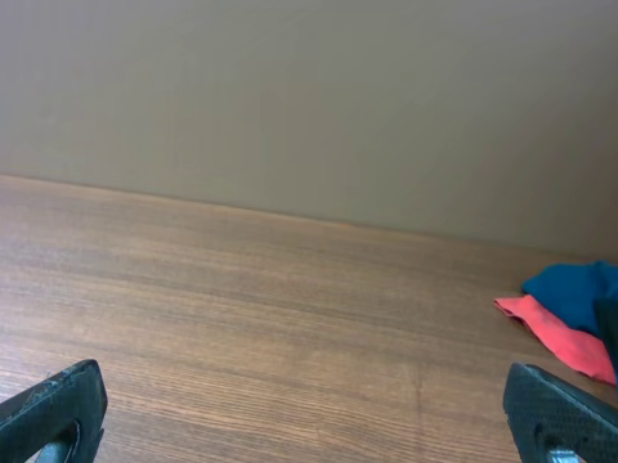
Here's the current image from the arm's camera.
> Guess how far point (289, 185) is from the lens.
59.5 cm
> Compute the depth of point (74, 430) in camera coordinates.
8.3 cm
> What depth would a depth sensor at the camera report for point (271, 107)?
54.8 cm
> Distance of point (339, 305) from the lens?
43.2 cm
> How far off is point (520, 423) from whoever took this picture?
8.9 cm
